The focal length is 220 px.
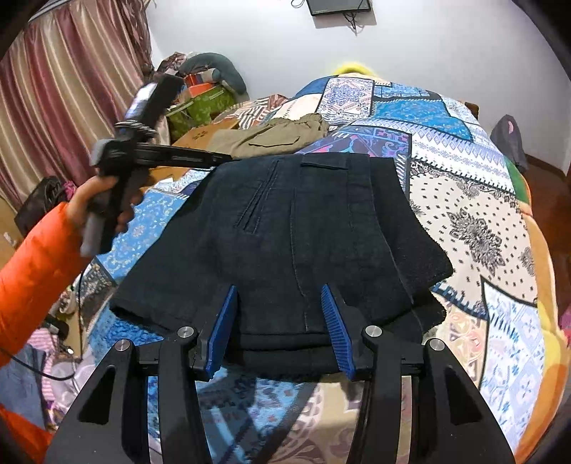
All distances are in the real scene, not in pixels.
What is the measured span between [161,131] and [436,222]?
190.0 cm

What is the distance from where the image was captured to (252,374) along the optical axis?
0.104 m

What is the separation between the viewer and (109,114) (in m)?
1.098

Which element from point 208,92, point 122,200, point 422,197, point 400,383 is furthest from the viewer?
point 208,92

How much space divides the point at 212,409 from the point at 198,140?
93.5 cm

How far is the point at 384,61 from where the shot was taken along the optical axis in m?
0.973

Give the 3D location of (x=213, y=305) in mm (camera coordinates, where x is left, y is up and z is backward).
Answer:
(30, -31, -94)

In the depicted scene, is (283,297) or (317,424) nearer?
(317,424)

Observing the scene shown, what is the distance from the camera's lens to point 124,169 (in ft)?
0.528

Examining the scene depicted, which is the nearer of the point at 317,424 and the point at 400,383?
the point at 400,383

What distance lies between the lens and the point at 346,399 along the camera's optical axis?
88 mm

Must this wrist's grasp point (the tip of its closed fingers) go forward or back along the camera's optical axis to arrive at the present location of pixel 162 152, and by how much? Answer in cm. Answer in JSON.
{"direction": "forward", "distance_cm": 4.9}

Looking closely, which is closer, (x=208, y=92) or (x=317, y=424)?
(x=317, y=424)

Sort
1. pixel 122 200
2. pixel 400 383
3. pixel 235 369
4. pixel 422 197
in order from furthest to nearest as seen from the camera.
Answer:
pixel 422 197, pixel 122 200, pixel 235 369, pixel 400 383

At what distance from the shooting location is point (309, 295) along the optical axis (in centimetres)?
12.3

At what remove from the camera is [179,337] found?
0.233 ft

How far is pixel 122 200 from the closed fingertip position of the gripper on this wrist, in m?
0.177

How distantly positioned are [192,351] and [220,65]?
186.3 centimetres

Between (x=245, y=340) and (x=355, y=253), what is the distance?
3.26 inches

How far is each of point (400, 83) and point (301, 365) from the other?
1.663 metres

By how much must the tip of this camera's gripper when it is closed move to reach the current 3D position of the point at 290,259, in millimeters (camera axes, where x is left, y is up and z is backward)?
(-7, 22, -11)

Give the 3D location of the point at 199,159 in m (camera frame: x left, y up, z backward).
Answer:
(0.086, 0.084, -0.217)

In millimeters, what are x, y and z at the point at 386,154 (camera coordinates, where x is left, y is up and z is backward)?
(-178, 136, -315)

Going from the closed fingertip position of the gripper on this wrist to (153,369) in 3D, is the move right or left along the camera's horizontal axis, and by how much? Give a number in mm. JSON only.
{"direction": "left", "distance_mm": 48}

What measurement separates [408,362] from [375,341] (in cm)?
1.6

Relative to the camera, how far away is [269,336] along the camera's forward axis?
109 mm

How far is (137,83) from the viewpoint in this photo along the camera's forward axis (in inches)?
47.73
